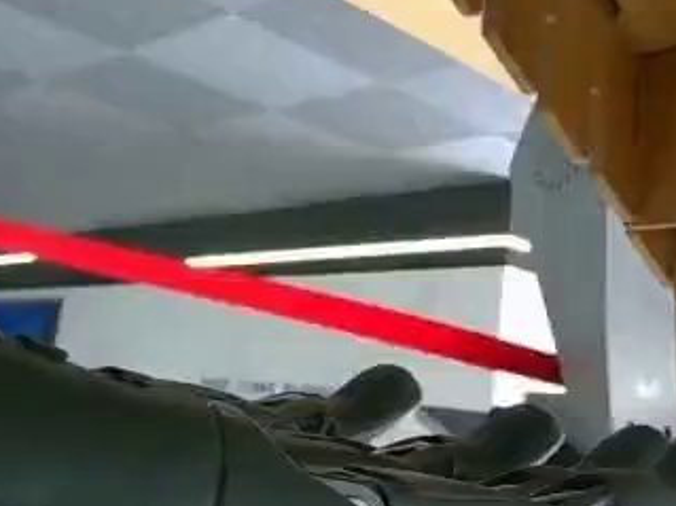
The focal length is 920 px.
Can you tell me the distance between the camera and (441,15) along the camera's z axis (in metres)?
0.406

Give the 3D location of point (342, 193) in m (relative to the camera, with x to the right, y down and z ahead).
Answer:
(0.035, -0.251, 3.921)

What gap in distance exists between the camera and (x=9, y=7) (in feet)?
8.124

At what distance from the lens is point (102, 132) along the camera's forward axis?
3.461 m

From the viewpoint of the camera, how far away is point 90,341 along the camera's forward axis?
519.8 centimetres

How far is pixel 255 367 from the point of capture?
14.087 ft

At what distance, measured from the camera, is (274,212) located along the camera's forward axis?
4.275 m

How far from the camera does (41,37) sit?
264.1 cm

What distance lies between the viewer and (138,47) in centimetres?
262.9

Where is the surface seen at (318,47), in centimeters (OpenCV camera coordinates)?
(-4.0, -53.8, 243.1)

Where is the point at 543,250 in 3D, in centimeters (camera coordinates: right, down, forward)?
(32.0, -0.3, 139.2)

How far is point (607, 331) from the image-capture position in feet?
4.137
